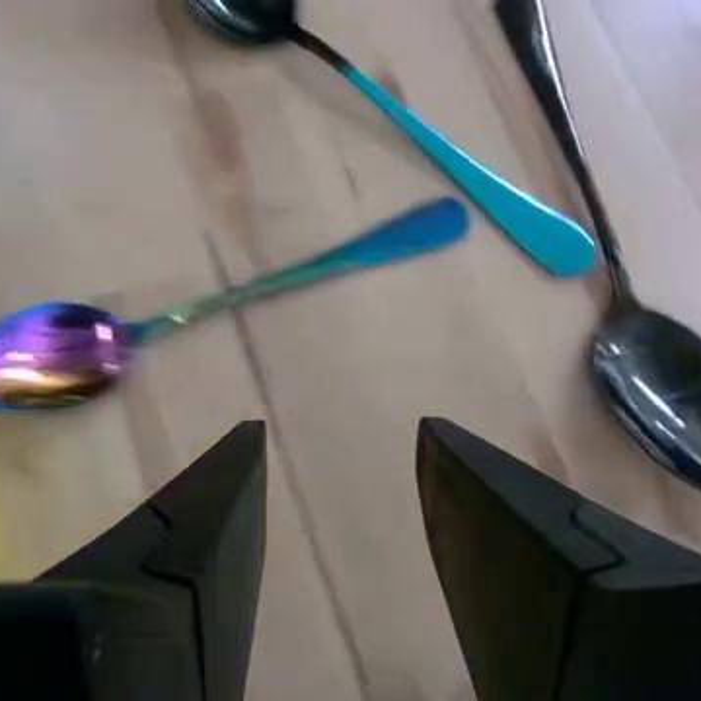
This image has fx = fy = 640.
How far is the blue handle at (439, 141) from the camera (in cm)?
23.1
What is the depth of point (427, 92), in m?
0.238
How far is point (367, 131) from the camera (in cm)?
23.3
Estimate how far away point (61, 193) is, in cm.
22.2
